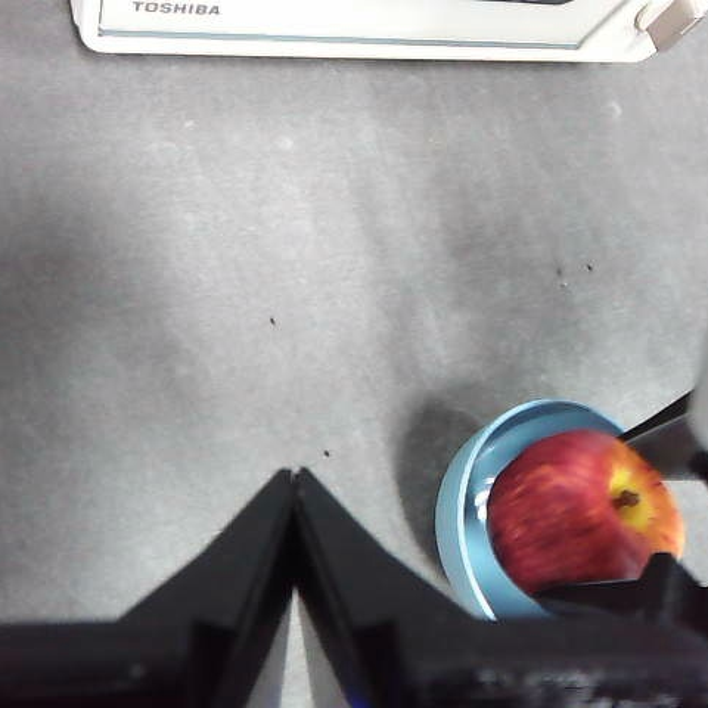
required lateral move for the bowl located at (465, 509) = Right.
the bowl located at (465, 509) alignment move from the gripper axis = 0.083 metres right / 0.115 metres down.
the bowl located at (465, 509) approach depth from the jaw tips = 0.175 metres.
